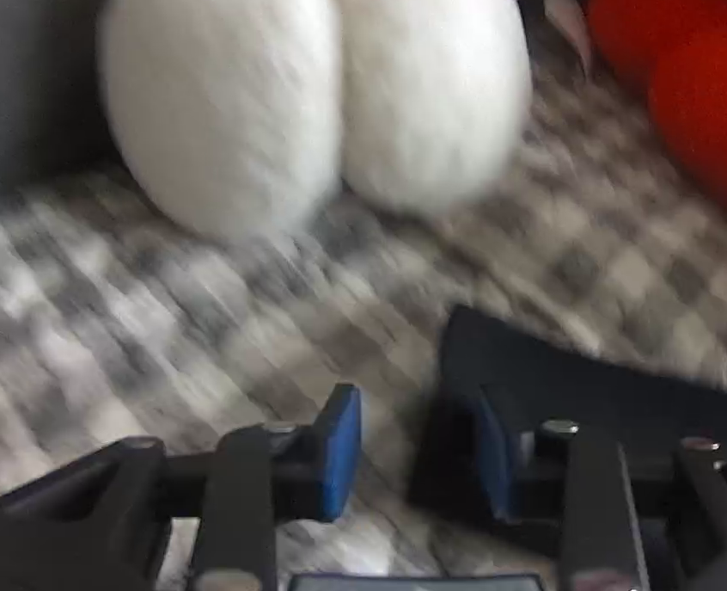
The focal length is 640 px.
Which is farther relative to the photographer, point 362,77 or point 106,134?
point 106,134

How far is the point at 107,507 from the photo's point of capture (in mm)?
75

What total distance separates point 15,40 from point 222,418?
150mm

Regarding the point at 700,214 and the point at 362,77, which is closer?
the point at 362,77

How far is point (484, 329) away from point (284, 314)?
6.7 cm

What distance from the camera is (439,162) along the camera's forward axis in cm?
20.5

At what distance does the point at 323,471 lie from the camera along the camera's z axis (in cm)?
9.4

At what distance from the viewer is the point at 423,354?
0.707 ft

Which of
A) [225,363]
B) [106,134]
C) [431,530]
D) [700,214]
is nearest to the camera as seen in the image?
[431,530]

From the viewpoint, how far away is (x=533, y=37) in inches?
15.53

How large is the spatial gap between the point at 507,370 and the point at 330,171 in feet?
0.277

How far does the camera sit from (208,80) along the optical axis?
0.587 ft

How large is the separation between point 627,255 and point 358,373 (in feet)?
0.384

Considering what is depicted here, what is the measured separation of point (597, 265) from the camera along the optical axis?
23.6 cm

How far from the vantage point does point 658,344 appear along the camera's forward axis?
22.5 centimetres

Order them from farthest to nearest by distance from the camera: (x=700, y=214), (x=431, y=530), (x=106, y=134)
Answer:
(x=700, y=214) → (x=106, y=134) → (x=431, y=530)

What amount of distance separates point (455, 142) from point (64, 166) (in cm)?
15.9

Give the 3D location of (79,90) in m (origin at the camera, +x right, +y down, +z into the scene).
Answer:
(-0.113, -0.078, 0.226)

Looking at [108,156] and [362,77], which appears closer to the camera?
[362,77]

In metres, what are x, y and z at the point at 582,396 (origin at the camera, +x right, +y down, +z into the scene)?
(0.069, 0.033, 0.194)

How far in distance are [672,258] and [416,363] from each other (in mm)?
117

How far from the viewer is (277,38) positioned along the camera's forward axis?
0.568ft

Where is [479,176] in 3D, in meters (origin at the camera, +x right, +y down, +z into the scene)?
(0.040, -0.041, 0.221)
